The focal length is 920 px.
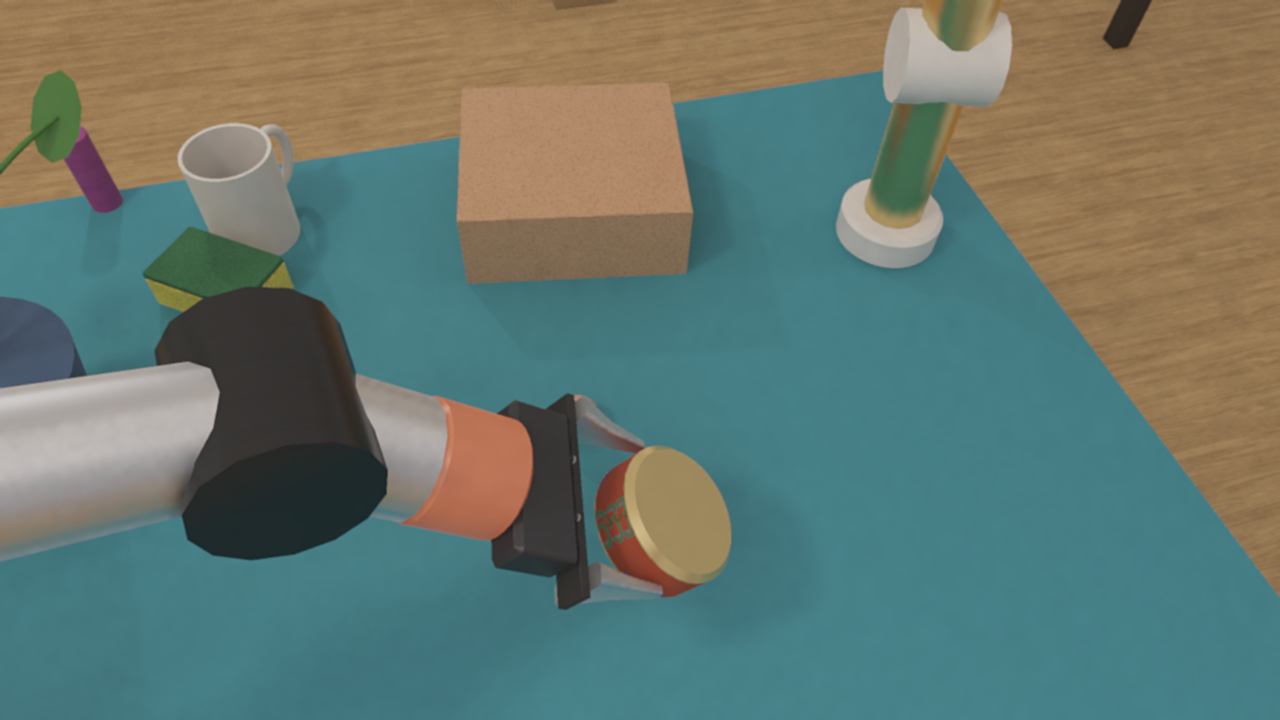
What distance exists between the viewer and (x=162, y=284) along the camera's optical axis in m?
0.78

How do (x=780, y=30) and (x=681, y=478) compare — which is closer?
(x=681, y=478)

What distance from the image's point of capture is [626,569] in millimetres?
517

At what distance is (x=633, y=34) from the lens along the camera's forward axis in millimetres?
2306

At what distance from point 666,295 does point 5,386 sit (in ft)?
1.64

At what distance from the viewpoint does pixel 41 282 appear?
0.82m

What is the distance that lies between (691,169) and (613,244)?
0.578ft

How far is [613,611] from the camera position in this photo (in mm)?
649

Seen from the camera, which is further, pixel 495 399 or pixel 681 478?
pixel 495 399

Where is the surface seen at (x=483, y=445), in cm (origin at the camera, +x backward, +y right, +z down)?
(-43.8, -7.4, 4.1)

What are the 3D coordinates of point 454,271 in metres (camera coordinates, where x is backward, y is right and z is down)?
(-0.842, -0.170, -0.081)

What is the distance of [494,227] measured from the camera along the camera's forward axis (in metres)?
0.78

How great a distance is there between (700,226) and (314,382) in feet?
1.85

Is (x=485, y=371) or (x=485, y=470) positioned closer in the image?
(x=485, y=470)

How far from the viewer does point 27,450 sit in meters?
0.32

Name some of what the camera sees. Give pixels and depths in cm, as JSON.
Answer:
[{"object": "sponge", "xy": [210, 269], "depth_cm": 78.1}, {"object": "mug", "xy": [248, 195], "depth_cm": 78.3}]

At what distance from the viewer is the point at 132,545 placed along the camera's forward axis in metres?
0.67

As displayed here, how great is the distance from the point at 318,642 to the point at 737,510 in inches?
12.30
